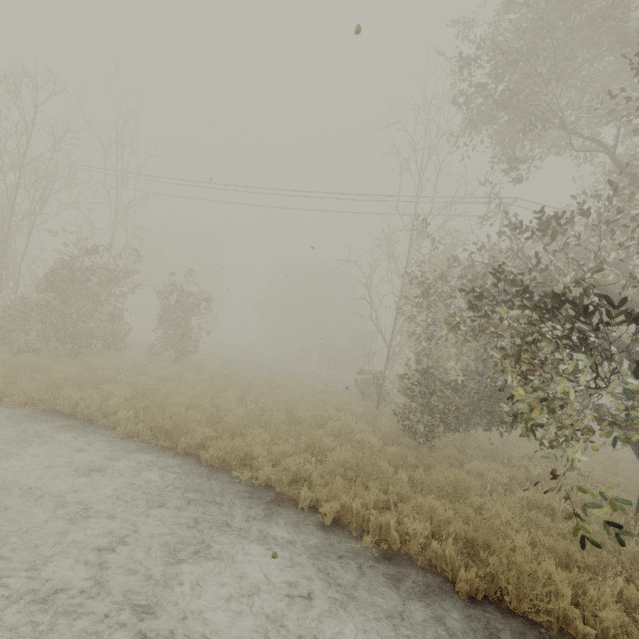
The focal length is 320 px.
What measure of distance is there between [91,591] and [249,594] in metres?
1.88

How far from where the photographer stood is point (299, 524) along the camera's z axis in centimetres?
560

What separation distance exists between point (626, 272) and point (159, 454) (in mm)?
12687

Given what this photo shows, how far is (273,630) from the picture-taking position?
12.1ft

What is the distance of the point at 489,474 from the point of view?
8.00 metres

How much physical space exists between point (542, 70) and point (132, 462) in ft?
45.8

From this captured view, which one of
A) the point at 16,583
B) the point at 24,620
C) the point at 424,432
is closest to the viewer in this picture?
the point at 24,620

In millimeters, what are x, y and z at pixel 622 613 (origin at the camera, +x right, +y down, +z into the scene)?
(3994, 3875, 4211)

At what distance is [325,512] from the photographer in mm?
5574

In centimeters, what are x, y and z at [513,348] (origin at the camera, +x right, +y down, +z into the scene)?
(265, 40, 437)

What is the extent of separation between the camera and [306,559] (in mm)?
4848

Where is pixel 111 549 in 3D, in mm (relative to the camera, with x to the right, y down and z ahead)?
(-2927, 3236, 4492)

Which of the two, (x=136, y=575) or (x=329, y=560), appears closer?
(x=136, y=575)

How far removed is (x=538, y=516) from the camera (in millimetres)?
6535

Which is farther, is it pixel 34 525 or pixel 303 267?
pixel 303 267

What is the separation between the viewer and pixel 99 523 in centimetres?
492

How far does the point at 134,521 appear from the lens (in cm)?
509

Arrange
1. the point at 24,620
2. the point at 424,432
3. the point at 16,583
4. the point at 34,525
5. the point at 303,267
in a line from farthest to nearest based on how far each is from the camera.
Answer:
1. the point at 303,267
2. the point at 424,432
3. the point at 34,525
4. the point at 16,583
5. the point at 24,620

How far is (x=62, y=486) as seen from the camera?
223 inches

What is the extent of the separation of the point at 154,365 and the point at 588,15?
64.0 ft

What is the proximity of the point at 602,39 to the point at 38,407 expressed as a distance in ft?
61.5

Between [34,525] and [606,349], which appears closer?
[606,349]

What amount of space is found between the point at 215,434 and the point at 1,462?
409 cm
